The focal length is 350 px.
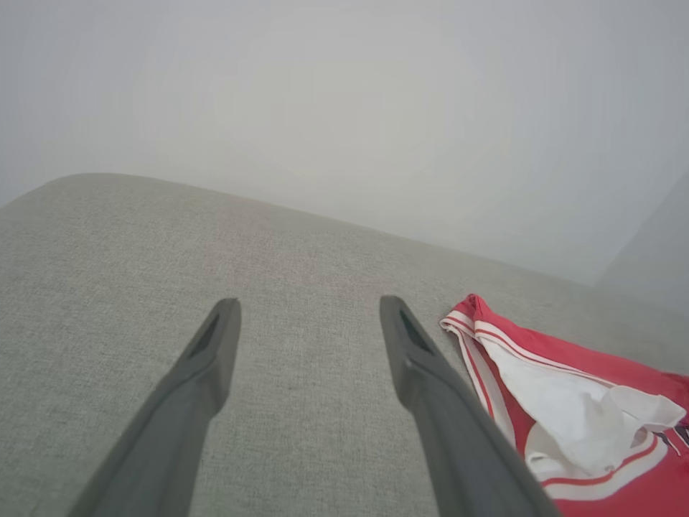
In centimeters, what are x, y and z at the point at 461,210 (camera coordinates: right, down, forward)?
(22.4, -9.3, 69.4)

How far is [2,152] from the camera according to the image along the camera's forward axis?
563 mm

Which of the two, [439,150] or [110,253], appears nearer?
[110,253]

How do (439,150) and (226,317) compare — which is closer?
(226,317)

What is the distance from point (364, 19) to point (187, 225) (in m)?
0.394

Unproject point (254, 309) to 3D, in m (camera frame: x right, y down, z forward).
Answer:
(-0.073, 0.041, 0.280)

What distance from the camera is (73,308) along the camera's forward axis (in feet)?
0.769

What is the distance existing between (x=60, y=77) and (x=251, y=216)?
1.409 ft

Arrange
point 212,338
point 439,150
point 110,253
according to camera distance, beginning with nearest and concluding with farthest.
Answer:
1. point 212,338
2. point 110,253
3. point 439,150

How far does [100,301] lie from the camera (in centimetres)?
24.6

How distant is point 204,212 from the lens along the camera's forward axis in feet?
1.281

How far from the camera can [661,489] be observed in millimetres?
238

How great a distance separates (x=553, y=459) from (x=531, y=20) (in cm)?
58.1

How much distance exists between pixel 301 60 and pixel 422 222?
36.4 centimetres

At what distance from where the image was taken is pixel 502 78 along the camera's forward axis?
1.855ft

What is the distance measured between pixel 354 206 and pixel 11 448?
0.575m

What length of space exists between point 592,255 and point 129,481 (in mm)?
933

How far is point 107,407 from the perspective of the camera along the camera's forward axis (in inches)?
7.35

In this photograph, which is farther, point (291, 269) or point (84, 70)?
point (84, 70)

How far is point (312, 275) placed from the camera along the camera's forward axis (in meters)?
0.343

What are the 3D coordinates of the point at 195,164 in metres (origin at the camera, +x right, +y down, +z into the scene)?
(-0.262, -0.167, 0.597)

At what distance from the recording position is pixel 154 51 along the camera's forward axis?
497mm

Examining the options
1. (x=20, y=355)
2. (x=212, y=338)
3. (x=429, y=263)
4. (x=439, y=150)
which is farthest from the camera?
(x=439, y=150)
